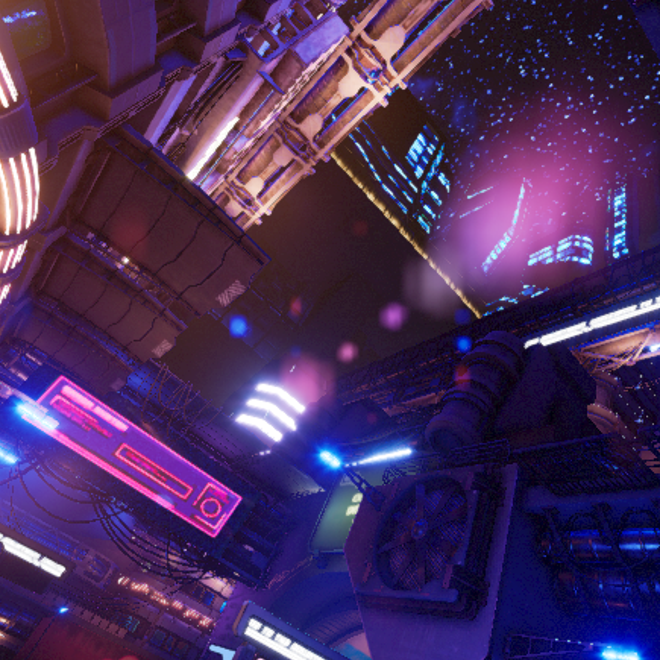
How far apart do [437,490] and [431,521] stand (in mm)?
1278

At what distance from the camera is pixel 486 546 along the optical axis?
13.3m

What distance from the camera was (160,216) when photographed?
12.1 meters

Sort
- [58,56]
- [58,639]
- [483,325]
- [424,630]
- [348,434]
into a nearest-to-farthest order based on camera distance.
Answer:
1. [58,56]
2. [424,630]
3. [348,434]
4. [58,639]
5. [483,325]

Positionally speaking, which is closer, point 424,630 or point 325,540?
point 424,630

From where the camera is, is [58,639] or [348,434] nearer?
[348,434]

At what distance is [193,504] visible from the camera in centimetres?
2855

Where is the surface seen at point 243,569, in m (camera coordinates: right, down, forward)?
(-5.21, 14.82, 30.23)

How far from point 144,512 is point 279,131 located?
21219mm

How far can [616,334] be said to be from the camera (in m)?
42.4

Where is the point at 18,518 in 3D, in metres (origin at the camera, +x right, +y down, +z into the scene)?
(-25.71, 15.76, 42.46)

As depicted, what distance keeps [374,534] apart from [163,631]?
4099cm

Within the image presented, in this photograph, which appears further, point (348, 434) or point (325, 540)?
point (348, 434)

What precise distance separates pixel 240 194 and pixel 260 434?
3884 cm

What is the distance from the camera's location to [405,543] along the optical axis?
1543cm

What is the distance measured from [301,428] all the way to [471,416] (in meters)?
17.5

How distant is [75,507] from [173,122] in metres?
49.9

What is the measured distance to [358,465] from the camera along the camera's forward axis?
98.5ft

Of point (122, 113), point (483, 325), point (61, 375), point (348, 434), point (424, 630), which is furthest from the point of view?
point (483, 325)

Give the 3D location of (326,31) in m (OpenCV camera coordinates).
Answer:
(-0.03, -8.99, 14.82)

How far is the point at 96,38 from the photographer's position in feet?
26.8

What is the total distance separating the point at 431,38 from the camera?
1730 centimetres

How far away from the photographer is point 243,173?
83.5 ft
